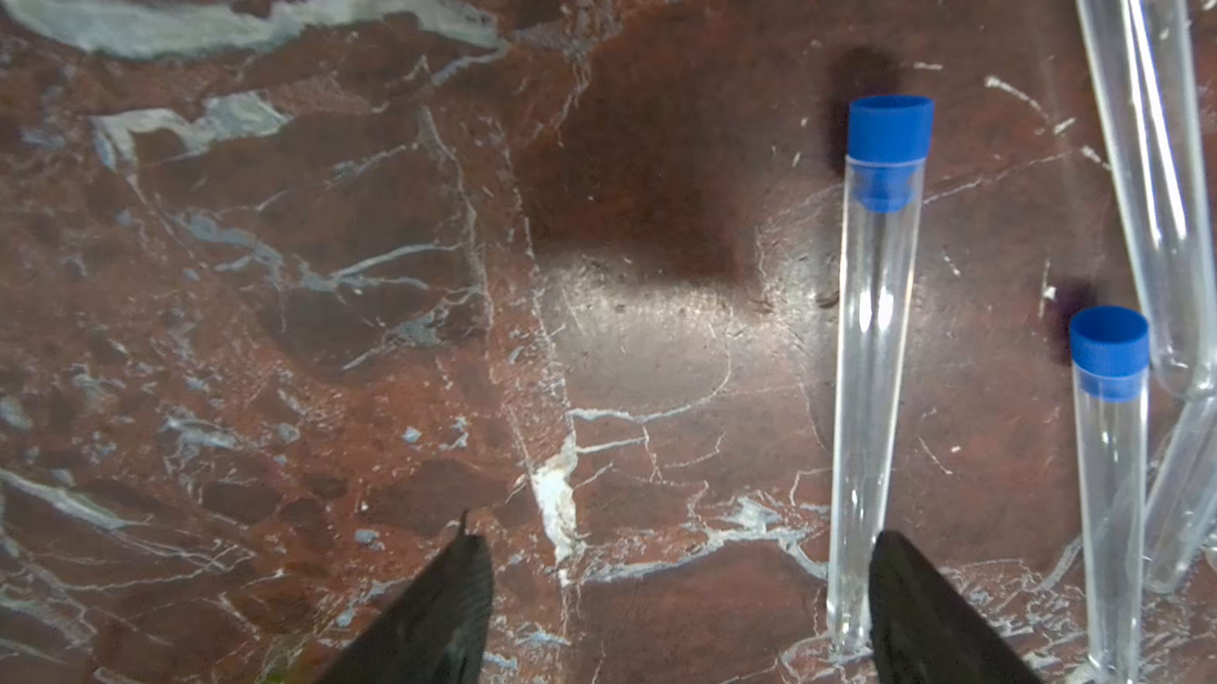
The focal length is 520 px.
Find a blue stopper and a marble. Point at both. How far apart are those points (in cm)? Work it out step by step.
Blue stopper: at (891, 124), depth ≈ 9.7 cm
Marble: at (393, 95), depth ≈ 10.1 cm
Gap across the image ≈ 9.5 cm
Depth gap = 10.1 - 9.7 = 0.4 cm
Total distance = sqrt(gap across the image^2 + depth gap^2) = sqrt(9.5^2 + 0.4^2) = 9.5 cm
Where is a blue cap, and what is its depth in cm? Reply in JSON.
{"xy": [1106, 329], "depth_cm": 12.7}
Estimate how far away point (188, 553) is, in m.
0.143
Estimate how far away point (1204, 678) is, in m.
0.210
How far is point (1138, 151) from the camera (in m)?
0.116
